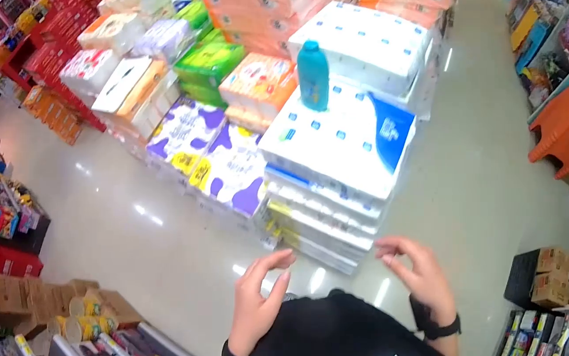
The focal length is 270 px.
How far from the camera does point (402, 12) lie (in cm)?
89.1

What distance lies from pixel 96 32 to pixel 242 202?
1.098m

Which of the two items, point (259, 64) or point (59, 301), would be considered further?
point (59, 301)

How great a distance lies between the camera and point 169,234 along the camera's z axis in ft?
6.122

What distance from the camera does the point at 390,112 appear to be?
0.654 meters

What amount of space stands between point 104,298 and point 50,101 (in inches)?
69.10

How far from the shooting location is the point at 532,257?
1053 mm

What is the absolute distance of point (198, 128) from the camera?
0.991 metres

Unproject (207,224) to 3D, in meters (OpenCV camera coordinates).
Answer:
(-0.449, 0.262, 1.524)

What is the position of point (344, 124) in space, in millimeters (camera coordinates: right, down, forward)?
(146, -133, 647)

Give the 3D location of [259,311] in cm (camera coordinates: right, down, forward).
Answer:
(-3.1, 16.3, 30.4)

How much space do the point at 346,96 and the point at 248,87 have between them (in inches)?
12.77

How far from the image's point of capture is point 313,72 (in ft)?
1.843

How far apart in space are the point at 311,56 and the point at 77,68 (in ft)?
3.785

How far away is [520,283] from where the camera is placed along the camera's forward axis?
1.105 metres

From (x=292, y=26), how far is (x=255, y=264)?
707 millimetres

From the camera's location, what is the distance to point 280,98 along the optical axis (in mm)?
785

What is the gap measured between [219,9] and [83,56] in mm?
776

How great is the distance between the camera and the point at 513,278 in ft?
3.879
